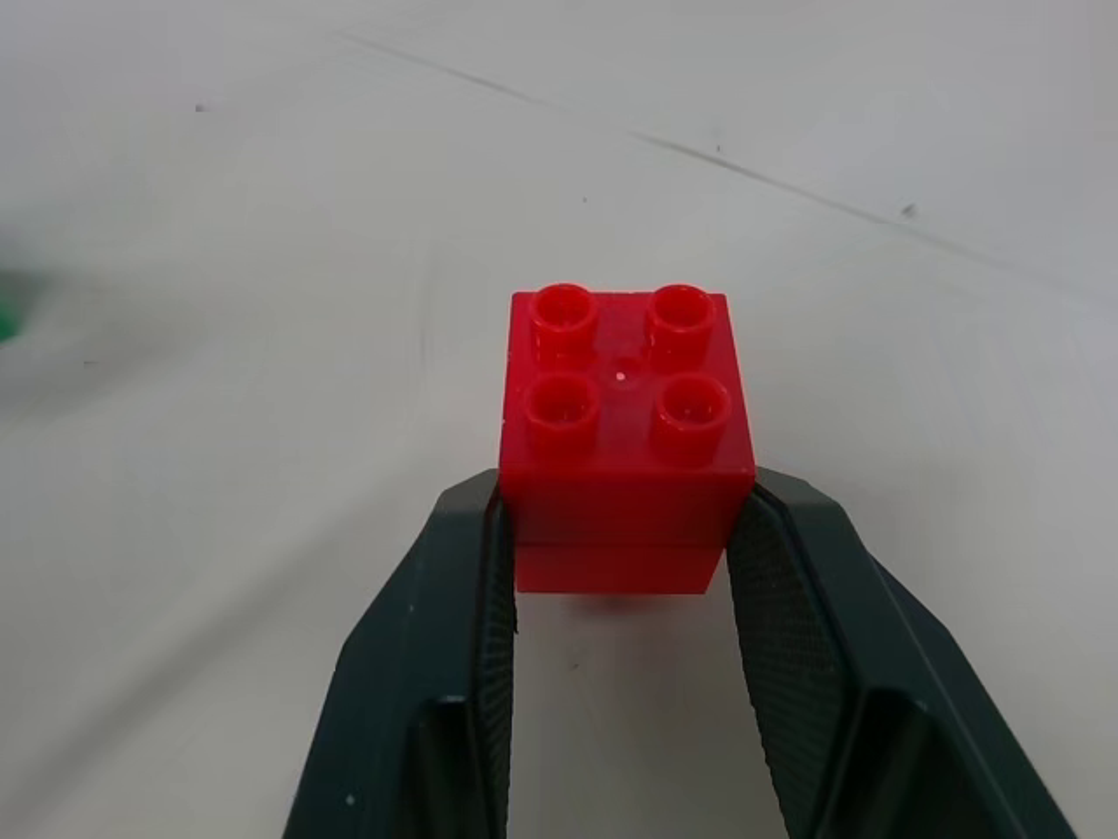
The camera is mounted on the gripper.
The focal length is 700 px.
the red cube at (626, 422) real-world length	1.6 inches
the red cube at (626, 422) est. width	1.2 inches
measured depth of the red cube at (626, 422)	3.3 inches
